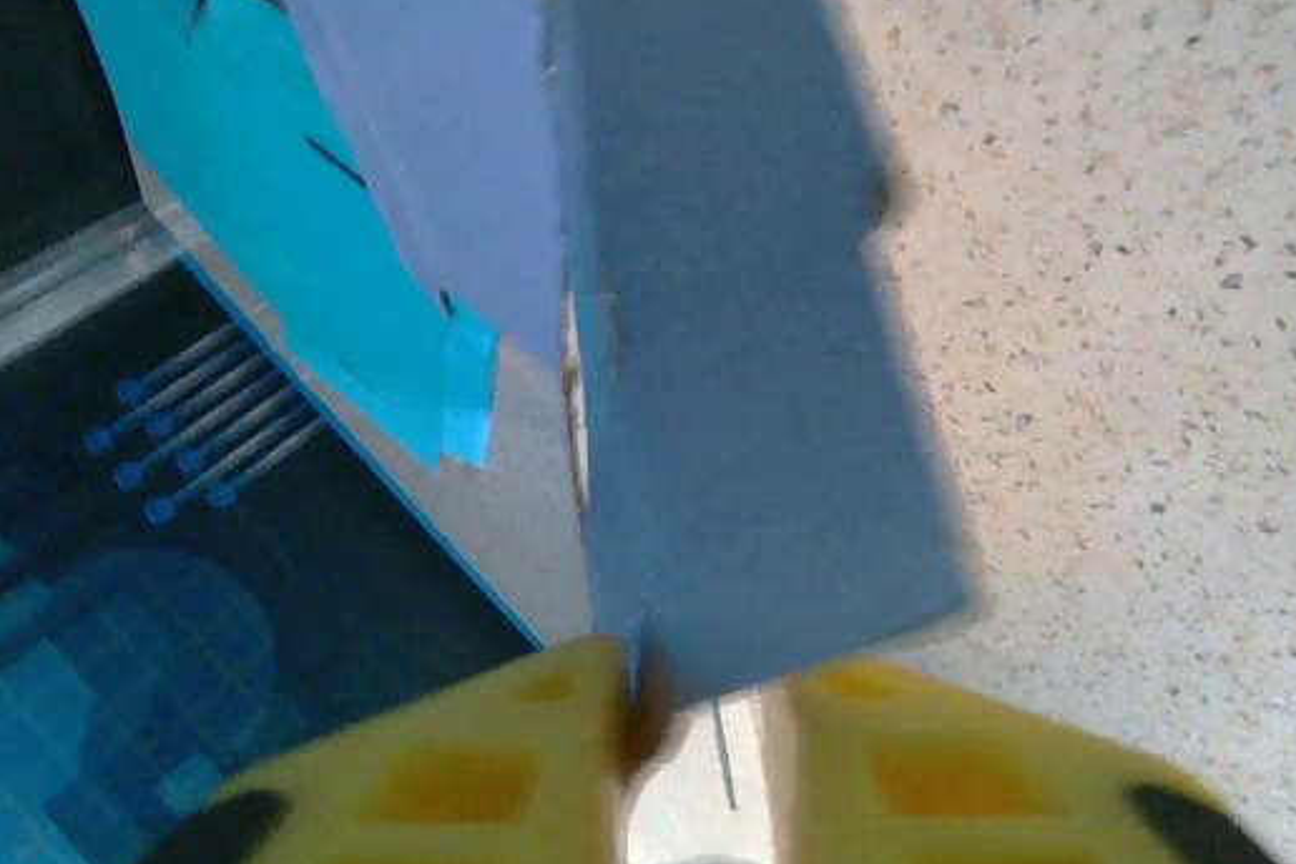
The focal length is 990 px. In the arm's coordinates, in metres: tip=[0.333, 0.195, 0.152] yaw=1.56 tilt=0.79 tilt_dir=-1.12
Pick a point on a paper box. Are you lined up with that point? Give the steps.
Paper box: at (734, 413)
Going straight down, the gripper lands at: (1244, 86)
Gap right in the picture ≈ -0.007 m
Gap up in the picture ≈ 0.021 m, ignoring height (the point only appears below the landing spot because of the viewpoint)
Picture right, in the arm's axes = (cos(yaw), sin(yaw)) = (cos(1.56), sin(1.56)) = (0.011, 1.000)
Picture up, in the arm's axes = (-sin(yaw), cos(yaw)) = (-1.000, 0.011)
Move = gap right · picture right + gap up · picture up = -0.007 · (0.011, 1.000) + 0.021 · (-1.000, 0.011) = (-0.021, -0.007) m
New position = tip + move = (0.333, 0.195) + (-0.021, -0.007) = (0.312, 0.188) m
Length of the move = √((-0.021)² + (-0.007)²) = 0.022 m
Lined up (within 0.02 m)? 0.022 ≥ 0.02, so no
